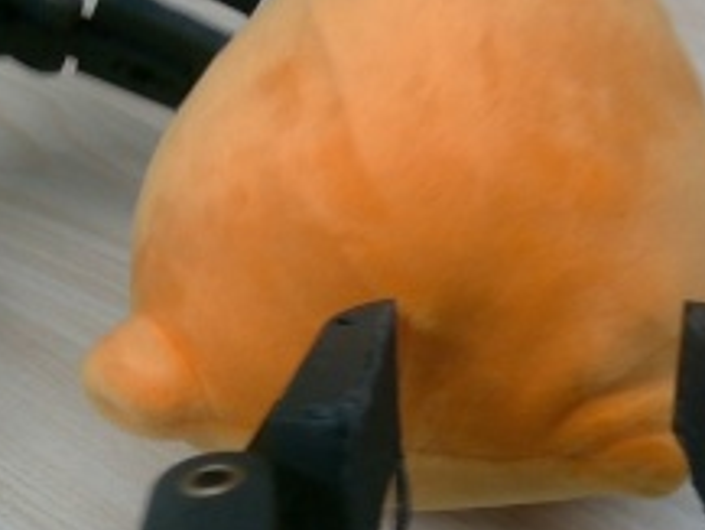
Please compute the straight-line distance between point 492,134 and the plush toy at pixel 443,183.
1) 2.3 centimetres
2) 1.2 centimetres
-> 2) 1.2 centimetres
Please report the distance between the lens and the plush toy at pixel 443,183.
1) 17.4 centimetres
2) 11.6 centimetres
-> 2) 11.6 centimetres
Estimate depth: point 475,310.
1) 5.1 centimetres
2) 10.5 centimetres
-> 2) 10.5 centimetres
